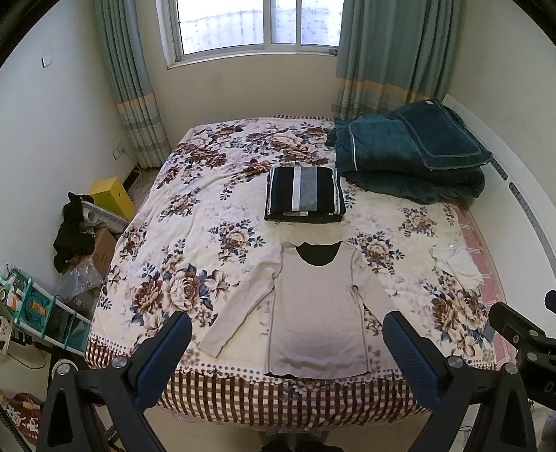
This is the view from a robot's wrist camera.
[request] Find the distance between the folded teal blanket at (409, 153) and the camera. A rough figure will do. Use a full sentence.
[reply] The distance from the camera to the folded teal blanket at (409, 153) comes out to 92 cm.
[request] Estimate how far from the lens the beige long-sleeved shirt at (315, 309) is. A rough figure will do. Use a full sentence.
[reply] The distance from the camera to the beige long-sleeved shirt at (315, 309) comes out to 73 cm.
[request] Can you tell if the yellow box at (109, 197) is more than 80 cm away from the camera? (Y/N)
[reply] Y
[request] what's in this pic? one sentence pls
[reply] A wrist or gripper camera view of a bed in a small room, with a light long-sleeved top laid out flat and a folded dark garment near it.
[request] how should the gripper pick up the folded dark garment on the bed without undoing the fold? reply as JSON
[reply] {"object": "folded dark garment", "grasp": "pinch all layers together along a folded edge", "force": "gentle but firm", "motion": "lift slowly and keep it level", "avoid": "grabbing only the top layer or the sheet underneath"}
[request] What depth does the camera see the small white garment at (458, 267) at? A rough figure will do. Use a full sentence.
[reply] The distance between the lens and the small white garment at (458, 267) is 79 cm.
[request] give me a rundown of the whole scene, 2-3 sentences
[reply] A pale long-sleeved top is spread out flat on a bed with a light patterned sheet that has a dark striped border. A folded dark garment sits above its collar, with a dark teal pillow or cushion and a crumpled white cloth off to the right. Black gripper parts show at the bottom corners, and there's a window with grey-green curtains behind the bed.
